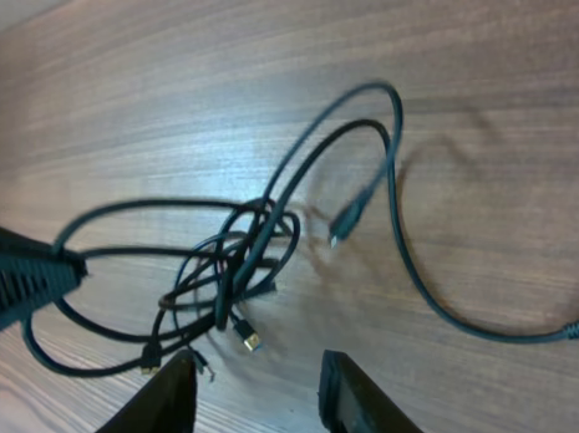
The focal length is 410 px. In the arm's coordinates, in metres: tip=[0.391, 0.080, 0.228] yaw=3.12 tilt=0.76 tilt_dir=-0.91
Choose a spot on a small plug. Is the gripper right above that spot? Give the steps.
Small plug: at (244, 329)
Spot straight below the gripper: (429, 308)
Error right in the picture ≈ -0.165 m
Error up in the picture ≈ -0.026 m
Picture right, in the arm's axes = (cos(yaw), sin(yaw)) = (cos(3.12), sin(3.12)) = (-1.000, 0.022)
Picture up, in the arm's axes = (-sin(yaw), cos(yaw)) = (-0.022, -1.000)
Move = error right × picture right + error up × picture up = -0.165 × (-1.000, 0.022) + (-0.026) × (-0.022, -1.000) = (0.166, 0.022) m
Target = tip + move = (0.391, 0.080) + (0.166, 0.022) = (0.557, 0.102) m
Length of the move = √(0.166² + 0.022²) = 0.167 m
Lined up (within 0.02 m)? 0.167 ≥ 0.02, so no
